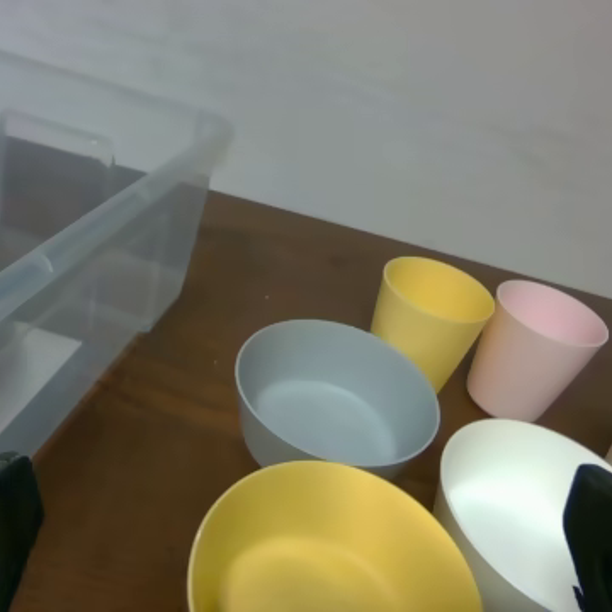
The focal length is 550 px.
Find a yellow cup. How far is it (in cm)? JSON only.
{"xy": [422, 322], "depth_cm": 33.9}
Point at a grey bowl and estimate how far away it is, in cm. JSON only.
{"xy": [339, 405], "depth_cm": 36.4}
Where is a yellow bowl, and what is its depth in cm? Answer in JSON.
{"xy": [317, 541], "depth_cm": 27.0}
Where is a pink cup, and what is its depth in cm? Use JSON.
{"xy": [543, 337], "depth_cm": 34.2}
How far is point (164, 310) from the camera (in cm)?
40.5
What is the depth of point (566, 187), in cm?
56.6
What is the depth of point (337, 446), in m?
0.334
